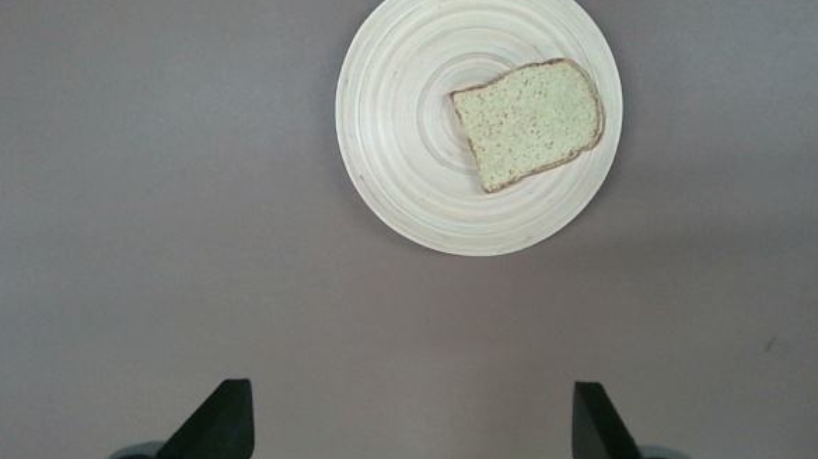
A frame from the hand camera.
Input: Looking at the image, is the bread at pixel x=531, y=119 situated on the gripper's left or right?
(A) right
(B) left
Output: A
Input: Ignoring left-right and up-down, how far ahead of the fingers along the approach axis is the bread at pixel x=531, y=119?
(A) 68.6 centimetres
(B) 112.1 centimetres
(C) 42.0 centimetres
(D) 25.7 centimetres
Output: C
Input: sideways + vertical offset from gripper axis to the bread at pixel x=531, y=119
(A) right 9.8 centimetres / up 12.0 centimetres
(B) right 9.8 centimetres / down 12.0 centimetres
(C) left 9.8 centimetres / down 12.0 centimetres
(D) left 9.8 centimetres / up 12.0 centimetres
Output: A
